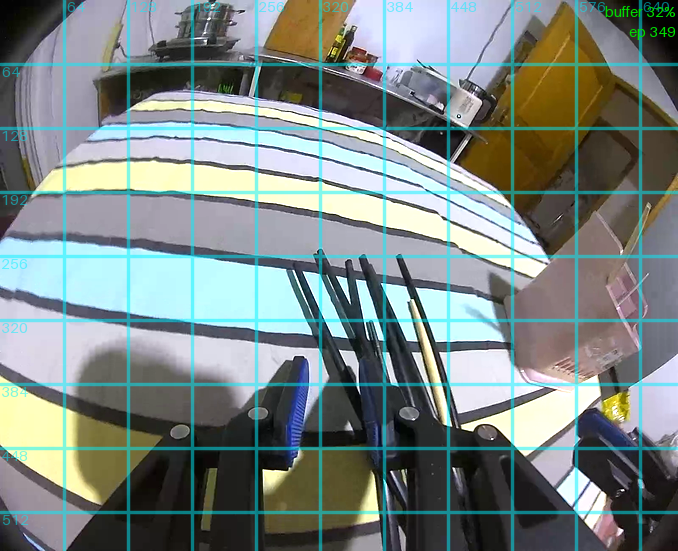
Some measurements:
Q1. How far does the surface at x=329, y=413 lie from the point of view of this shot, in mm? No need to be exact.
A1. The depth is 120 mm.

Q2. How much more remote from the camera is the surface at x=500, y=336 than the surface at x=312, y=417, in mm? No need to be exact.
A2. Around 81 mm deeper.

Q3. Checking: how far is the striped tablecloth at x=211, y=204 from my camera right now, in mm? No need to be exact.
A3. I'd say 166 mm.

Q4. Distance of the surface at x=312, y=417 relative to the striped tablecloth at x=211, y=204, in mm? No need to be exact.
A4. The distance is about 156 mm.

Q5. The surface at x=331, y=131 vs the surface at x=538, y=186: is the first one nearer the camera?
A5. yes

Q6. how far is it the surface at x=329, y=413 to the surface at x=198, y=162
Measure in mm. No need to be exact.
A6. ~224 mm

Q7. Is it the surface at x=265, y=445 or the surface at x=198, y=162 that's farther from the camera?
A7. The surface at x=198, y=162 is further away.

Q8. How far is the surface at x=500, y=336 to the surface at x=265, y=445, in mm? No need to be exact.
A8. approx 211 mm

